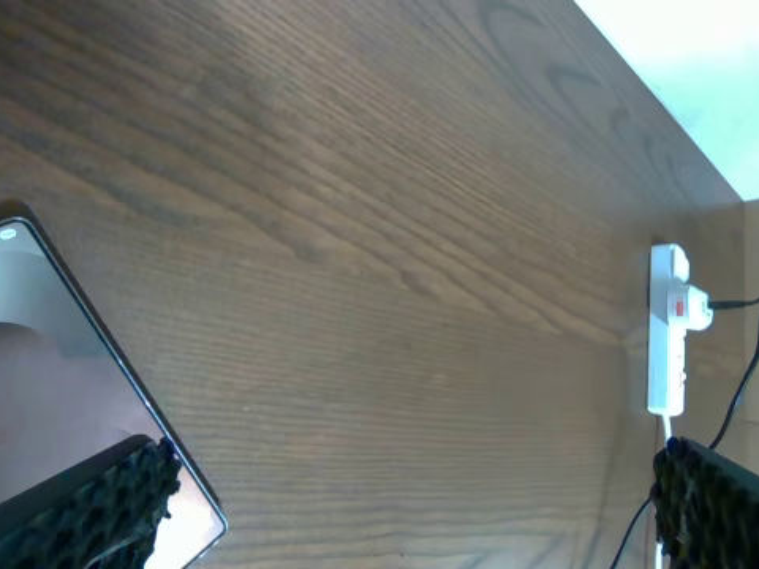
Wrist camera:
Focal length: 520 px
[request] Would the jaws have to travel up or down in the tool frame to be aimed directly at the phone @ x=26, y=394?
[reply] down
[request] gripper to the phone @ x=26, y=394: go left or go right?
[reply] left
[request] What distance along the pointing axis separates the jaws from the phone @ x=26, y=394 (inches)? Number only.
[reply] 3.2
